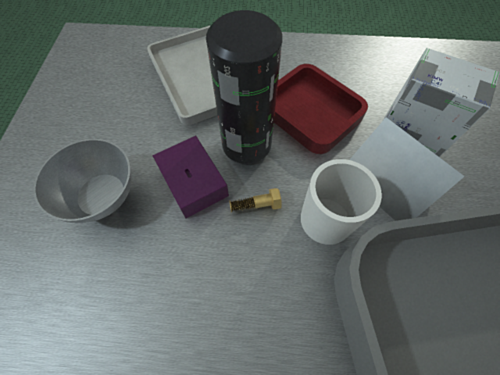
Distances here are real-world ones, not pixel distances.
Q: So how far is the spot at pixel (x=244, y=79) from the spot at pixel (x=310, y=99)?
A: 157 millimeters
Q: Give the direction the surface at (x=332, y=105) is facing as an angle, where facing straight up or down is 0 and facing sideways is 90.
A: 0°
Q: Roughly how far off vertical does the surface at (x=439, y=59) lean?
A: 90°
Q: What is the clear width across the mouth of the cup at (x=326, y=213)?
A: 45 millimeters
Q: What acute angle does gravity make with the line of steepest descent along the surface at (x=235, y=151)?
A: 0°
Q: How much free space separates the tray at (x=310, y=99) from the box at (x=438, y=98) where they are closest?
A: 20 millimeters
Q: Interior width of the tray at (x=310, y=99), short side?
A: 71 millimeters
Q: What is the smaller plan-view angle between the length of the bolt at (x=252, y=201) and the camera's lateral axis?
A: 11°
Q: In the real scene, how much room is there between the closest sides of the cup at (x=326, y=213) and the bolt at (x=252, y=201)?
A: 19 millimeters
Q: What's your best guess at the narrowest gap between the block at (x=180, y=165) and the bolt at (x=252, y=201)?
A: 9 millimeters
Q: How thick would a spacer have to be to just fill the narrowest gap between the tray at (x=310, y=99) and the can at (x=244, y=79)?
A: 17 millimeters
